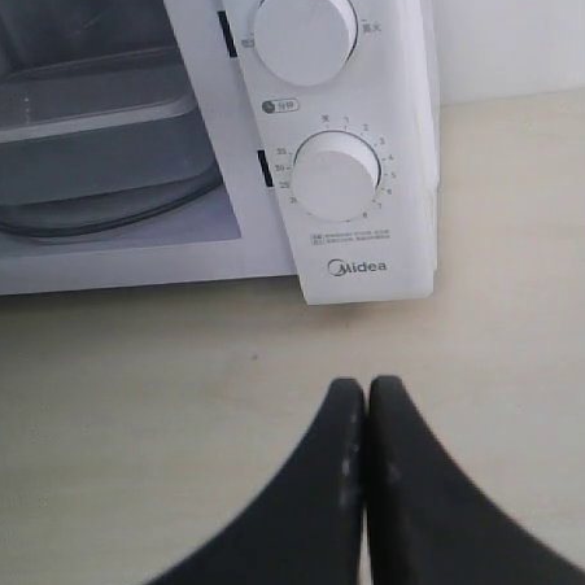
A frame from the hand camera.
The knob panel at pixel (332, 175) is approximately 0.044 m in width.
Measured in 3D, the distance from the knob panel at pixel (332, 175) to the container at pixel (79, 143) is 0.247 m.
